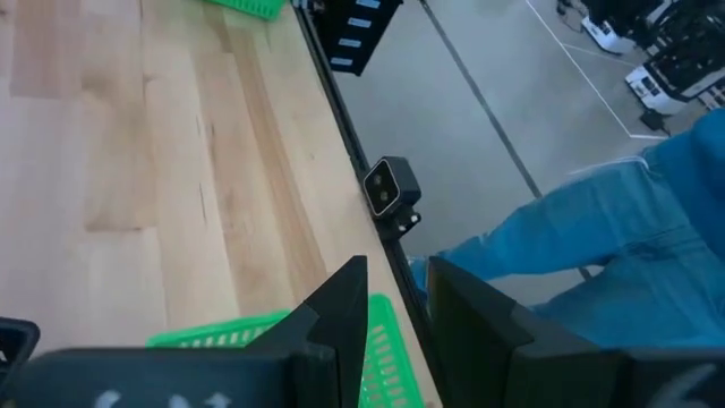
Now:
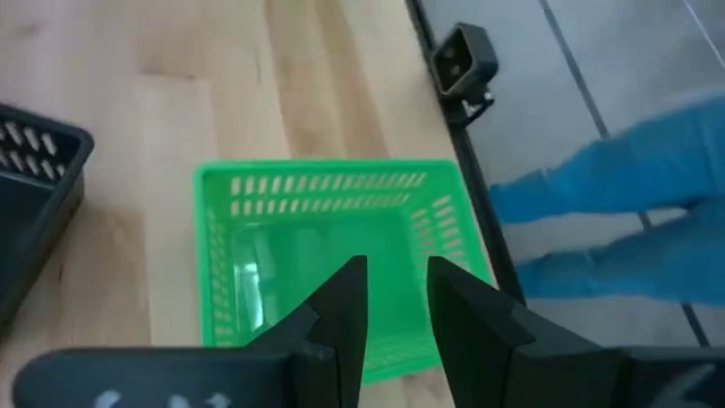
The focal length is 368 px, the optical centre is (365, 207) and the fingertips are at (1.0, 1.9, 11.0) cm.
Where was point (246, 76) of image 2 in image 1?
[193, 216]
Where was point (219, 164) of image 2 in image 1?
[169, 335]
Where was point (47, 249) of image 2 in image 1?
out of view
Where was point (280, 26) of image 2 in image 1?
[224, 164]
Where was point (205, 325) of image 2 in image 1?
out of view
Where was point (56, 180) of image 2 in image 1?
[4, 365]
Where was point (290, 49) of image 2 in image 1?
[234, 183]
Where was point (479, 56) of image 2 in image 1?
[403, 186]
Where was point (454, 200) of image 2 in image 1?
[389, 332]
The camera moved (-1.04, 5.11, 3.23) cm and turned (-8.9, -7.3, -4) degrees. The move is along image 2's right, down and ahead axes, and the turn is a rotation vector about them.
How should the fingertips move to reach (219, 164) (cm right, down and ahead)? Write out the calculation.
Same point in image 1: (169, 335)
Lens distortion: small
With the camera's turn undone = (169, 335) rotated by (8.9, 7.3, 4) degrees = (226, 258)
Parallax in y = 258 - 164 = 94 px
Pixels from centre = 258 - 207 = 51 px
Depth = (focal length × move down - pixels from centre × move ahead) / parallax = (368 × 5.11 - 51 × 3.23) / 94 = (1880.48 - 164.73) / 94 = 1715.75 / 94 = 18.3 cm
Right of the camera = (x - centre x) × depth / focal length = (219 - 365) × 18.3 / 368 = -7.3 cm
Down from the camera = (y - centre y) × depth / focal length = (164 - 207) × 18.3 / 368 = -2.1 cm
From the fingertips = (right, down, depth) - fingertips = (-7.3, -2.1, 18.3) - (1.0, 1.9, 11.0) = (-8.3, -4.0, 7.3) cm
Between the fingers? no
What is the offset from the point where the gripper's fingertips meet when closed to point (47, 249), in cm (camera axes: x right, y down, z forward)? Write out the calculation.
Same point in image 1: out of view, so can't triangulate
Estimated depth ≈ 17.5 cm
Right of the camera ≈ -15.4 cm
Down from the camera ≈ 2.0 cm
From the fingertips = (right, down, depth) - fingertips = (-15.4, 2.0, 17.5) - (1.0, 1.9, 11.0) = (-16.4, 0.1, 6.5) cm
Between the fingers? no
